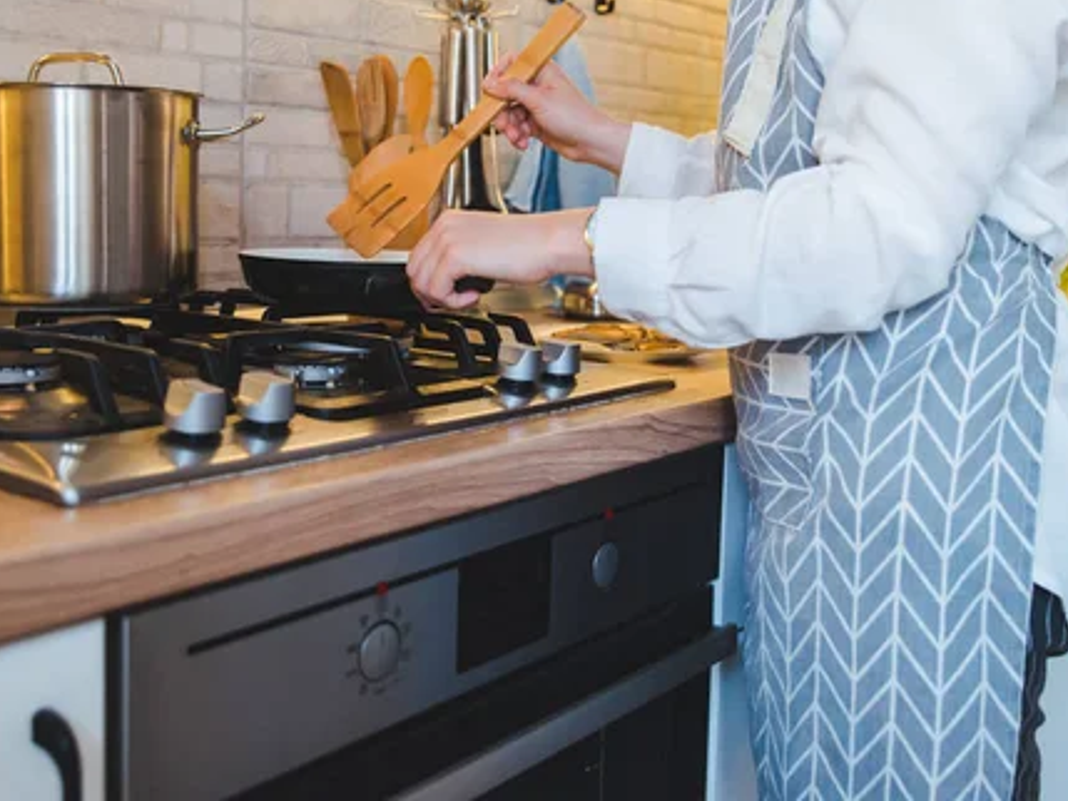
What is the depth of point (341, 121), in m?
1.558
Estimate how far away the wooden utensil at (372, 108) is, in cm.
155.7
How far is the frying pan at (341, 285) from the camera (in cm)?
112.7
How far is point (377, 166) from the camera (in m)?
1.327
